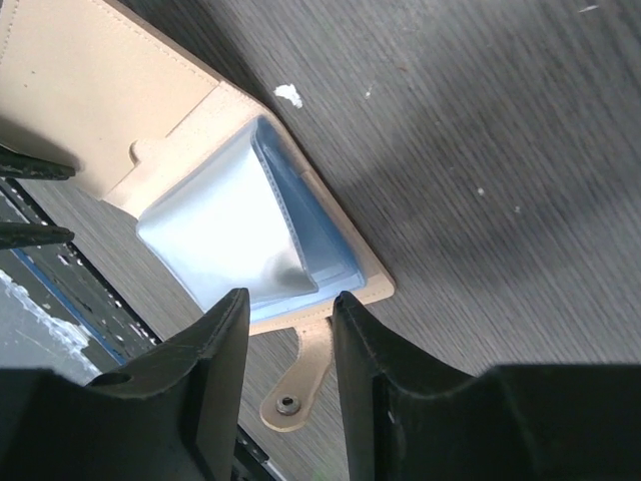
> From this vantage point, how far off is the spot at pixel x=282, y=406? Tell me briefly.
The spot at pixel x=282, y=406 has a depth from the camera of 0.173 m.
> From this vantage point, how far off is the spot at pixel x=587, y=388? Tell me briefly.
The spot at pixel x=587, y=388 has a depth from the camera of 0.034 m.
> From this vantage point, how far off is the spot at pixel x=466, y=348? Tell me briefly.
The spot at pixel x=466, y=348 has a depth from the camera of 0.170 m.
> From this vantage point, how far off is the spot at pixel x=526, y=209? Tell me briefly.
The spot at pixel x=526, y=209 has a depth from the camera of 0.130 m.
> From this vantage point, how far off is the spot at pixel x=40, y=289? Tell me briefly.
The spot at pixel x=40, y=289 has a depth from the camera of 0.309 m.
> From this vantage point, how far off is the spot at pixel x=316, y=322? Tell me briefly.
The spot at pixel x=316, y=322 has a depth from the camera of 0.196 m.
